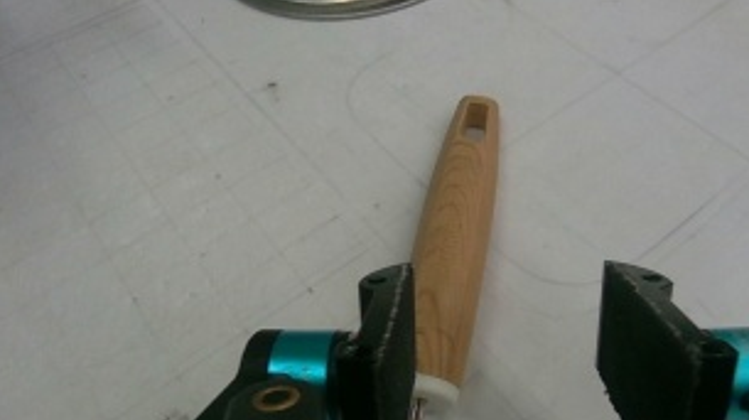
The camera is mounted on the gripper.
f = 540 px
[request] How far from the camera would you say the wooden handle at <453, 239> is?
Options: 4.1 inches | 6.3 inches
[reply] 6.3 inches
